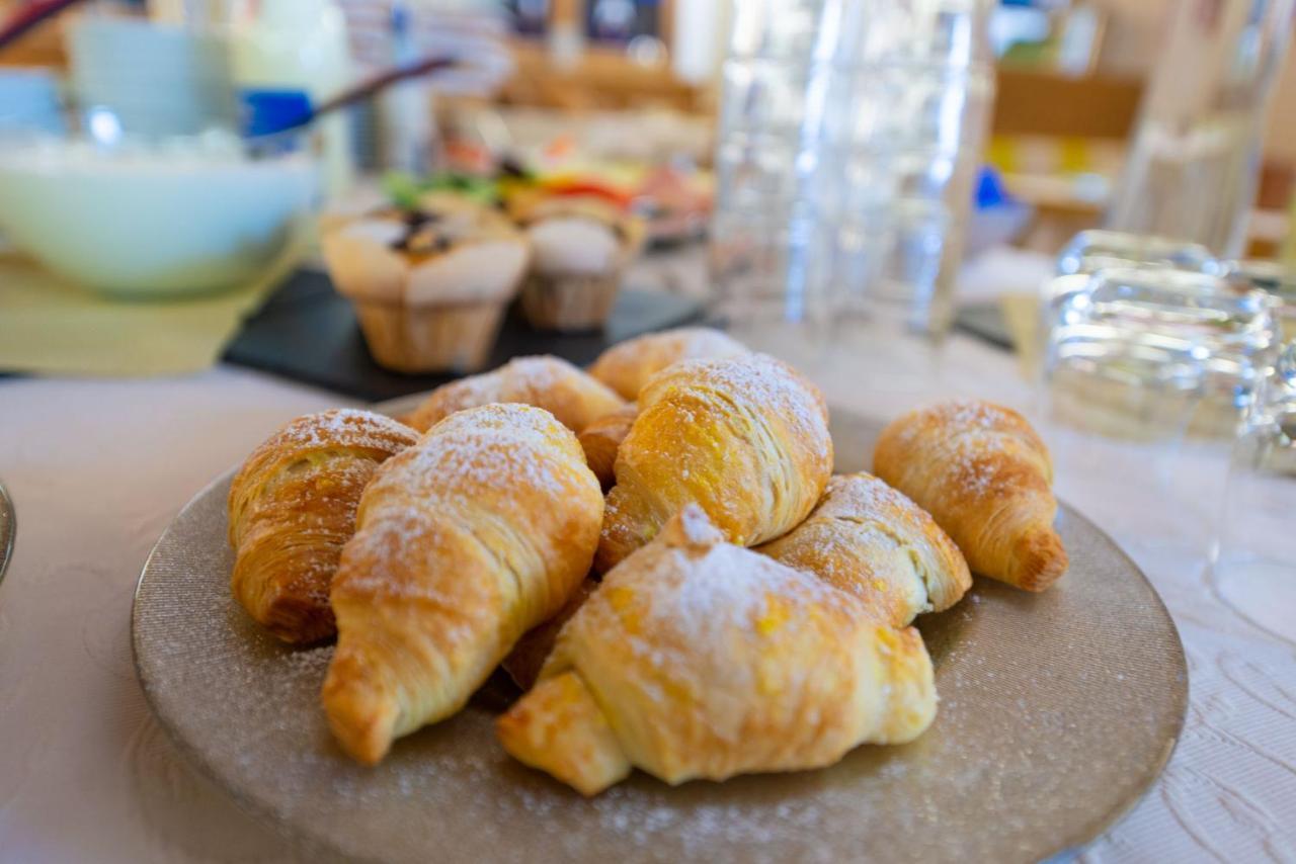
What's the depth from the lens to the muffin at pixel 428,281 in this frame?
0.438 metres

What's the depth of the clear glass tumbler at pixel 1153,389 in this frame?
0.435 metres

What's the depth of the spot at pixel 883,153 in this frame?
0.545 metres

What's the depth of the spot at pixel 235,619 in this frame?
0.255 metres

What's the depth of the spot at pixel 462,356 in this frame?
0.464 metres

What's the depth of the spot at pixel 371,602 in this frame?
0.229 metres

